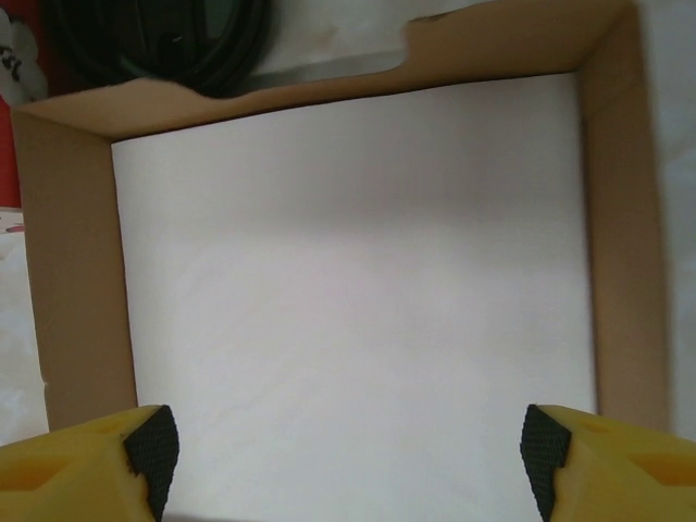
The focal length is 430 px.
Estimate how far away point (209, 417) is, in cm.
21.1
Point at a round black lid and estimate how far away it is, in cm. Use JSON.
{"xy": [201, 49], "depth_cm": 18.1}
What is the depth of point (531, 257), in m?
0.176
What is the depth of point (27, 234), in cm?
16.4
